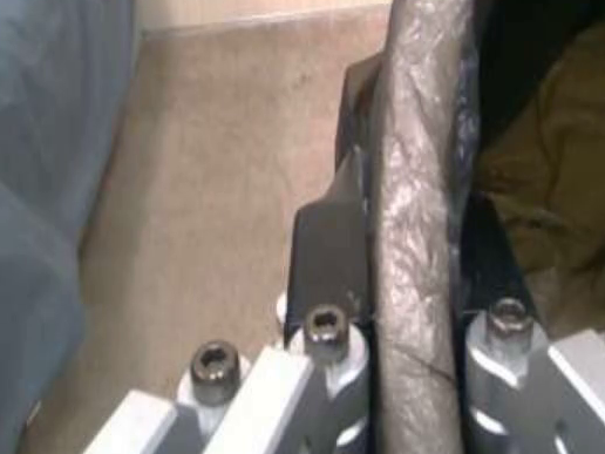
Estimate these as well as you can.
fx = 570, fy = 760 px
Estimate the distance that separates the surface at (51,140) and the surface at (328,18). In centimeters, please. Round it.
68 centimeters or so.
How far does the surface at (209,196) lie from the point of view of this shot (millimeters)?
It's roughly 812 millimeters from the lens.
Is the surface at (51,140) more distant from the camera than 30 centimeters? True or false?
true
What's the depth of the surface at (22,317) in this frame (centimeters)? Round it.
Approximately 44 centimeters.
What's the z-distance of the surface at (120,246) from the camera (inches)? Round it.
The camera is 30 inches from the surface at (120,246).
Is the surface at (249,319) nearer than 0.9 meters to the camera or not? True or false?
true
